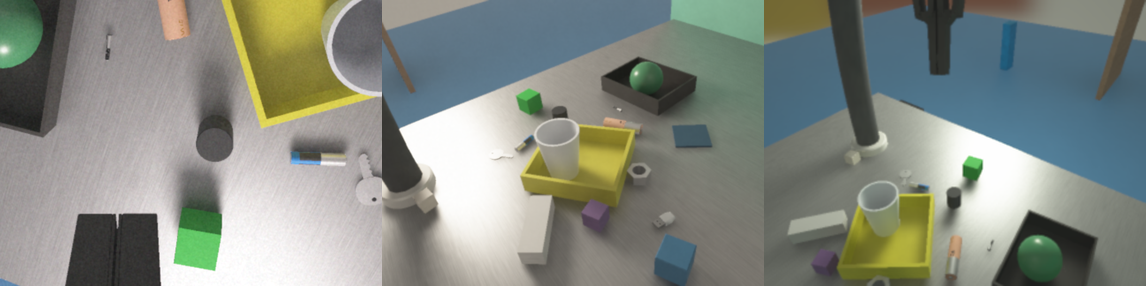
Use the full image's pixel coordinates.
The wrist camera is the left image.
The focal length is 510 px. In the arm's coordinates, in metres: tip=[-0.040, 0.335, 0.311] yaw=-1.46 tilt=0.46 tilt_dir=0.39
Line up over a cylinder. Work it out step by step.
Cylinder: pixel (215, 138)
Where the gripper would land: (196, 39)
Offset right in the picture ≈ 0.018 m
Offset up in the picture ≈ -0.074 m
Picture right, in the arm's axes = (cos(yaw), sin(yaw)) = (cos(-1.46), sin(-1.46)) = (0.111, -0.994)
Picture up, in the arm's axes = (-sin(yaw), cos(yaw)) = (0.994, 0.111)
Move = offset right × picture right + offset up × picture up = 0.018 × (0.111, -0.994) + (-0.074) × (0.994, 0.111) = (-0.072, -0.026) m
Target = tip + move = (-0.040, 0.335) + (-0.072, -0.026) = (-0.112, 0.309) m
Length of the move = √((-0.072)² + (-0.026)²) = 0.077 m
Lined up before moving (within 0.02 m)? 0.077 ≥ 0.02, so no
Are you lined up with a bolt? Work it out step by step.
Bolt: pixel (108, 46)
Where the gripper would land: (196, 39)
Offset right in the picture ≈ -0.074 m
Offset up in the picture ≈ -0.006 m
Picture right, in the arm's axes = (cos(yaw), sin(yaw)) = (cos(-1.46), sin(-1.46)) = (0.111, -0.994)
Picture up, in the arm's axes = (-sin(yaw), cos(yaw)) = (0.994, 0.111)
Move = offset right × picture right + offset up × picture up = -0.074 × (0.111, -0.994) + (-0.006) × (0.994, 0.111) = (-0.014, 0.073) m
Target = tip + move = (-0.040, 0.335) + (-0.014, 0.073) = (-0.054, 0.408) m
Length of the move = √((-0.014)² + 0.073²) = 0.074 m
Lined up (within 0.02 m)? 0.074 ≥ 0.02, so no
